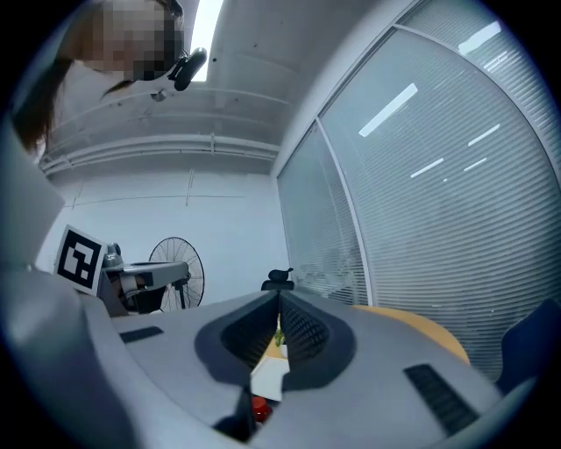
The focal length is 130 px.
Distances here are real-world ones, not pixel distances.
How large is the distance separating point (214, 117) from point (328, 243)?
254.3cm

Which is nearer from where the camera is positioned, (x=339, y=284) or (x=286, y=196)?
(x=339, y=284)

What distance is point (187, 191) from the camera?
1.725 metres

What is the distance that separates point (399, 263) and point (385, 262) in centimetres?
8.5

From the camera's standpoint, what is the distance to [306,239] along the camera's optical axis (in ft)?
4.533

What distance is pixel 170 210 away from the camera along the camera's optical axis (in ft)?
5.100

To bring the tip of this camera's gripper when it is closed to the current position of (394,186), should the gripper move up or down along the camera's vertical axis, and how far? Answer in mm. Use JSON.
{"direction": "up", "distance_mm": 269}

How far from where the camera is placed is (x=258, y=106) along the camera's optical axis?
1877 millimetres

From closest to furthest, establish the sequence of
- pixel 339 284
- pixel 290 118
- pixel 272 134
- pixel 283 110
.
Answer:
pixel 339 284 < pixel 290 118 < pixel 283 110 < pixel 272 134

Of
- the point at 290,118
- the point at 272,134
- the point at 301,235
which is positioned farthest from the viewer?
the point at 272,134

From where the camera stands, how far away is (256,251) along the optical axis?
180.2 cm

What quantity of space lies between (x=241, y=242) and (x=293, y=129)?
1.710 meters

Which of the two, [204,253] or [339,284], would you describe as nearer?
[339,284]

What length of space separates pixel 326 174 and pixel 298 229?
27.29 inches

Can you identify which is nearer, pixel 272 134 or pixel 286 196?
pixel 286 196

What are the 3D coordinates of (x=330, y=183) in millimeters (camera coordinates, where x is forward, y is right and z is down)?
(1056, 393, -352)

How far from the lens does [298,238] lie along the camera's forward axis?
1.531 metres

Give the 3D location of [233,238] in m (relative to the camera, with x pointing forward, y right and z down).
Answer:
(1.761, -0.687, 0.187)

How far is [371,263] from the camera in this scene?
2.382 feet

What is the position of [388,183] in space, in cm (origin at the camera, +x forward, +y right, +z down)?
(62.1, 59.9, -23.8)

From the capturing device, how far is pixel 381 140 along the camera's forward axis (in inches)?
24.21

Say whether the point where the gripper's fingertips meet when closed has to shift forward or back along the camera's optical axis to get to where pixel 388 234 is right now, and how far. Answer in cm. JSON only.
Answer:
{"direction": "forward", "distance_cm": 52.7}

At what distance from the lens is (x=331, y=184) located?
104.1cm

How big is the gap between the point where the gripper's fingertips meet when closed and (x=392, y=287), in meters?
0.843

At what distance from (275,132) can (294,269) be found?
2.287m

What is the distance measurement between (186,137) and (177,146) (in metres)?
0.211

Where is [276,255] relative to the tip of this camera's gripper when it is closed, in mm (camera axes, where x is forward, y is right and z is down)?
(1747, -90, 376)
